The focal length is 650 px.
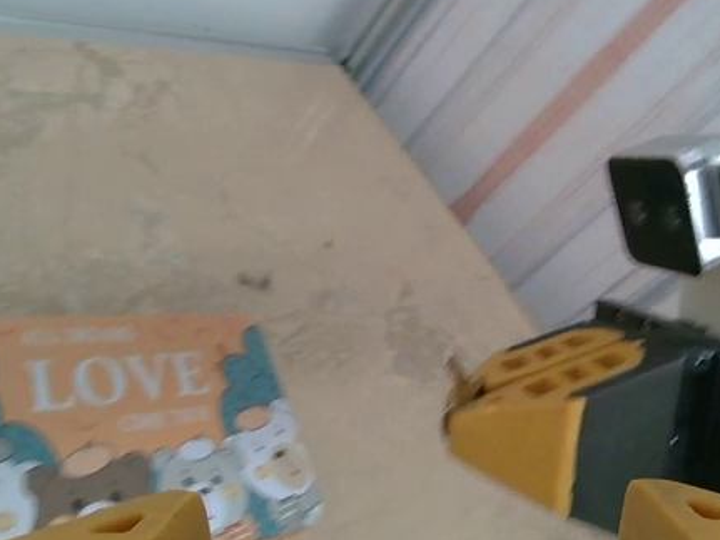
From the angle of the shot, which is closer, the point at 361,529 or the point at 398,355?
the point at 361,529

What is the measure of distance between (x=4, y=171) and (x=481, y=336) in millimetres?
431

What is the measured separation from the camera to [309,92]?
29.57 inches

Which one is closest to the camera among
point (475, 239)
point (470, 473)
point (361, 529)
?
point (361, 529)

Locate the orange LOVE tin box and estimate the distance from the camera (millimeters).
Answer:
[94, 395], 312 millimeters

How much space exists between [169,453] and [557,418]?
0.204 meters

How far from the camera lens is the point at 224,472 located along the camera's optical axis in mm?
323

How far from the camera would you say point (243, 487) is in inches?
12.76

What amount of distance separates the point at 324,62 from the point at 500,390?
2.331ft

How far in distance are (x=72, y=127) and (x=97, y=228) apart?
3.84 inches

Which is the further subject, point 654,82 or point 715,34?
point 654,82

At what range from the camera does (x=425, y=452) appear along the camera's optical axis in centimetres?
50.7

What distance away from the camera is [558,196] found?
2.459 ft

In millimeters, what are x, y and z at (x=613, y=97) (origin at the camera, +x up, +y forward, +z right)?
(188, 692, 277)

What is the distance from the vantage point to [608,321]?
0.802 ft

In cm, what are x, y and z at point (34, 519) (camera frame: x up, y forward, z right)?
(-9.9, 26.6, -13.0)

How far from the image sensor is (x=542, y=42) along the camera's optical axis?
73.3 centimetres

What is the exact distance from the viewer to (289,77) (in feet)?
2.453
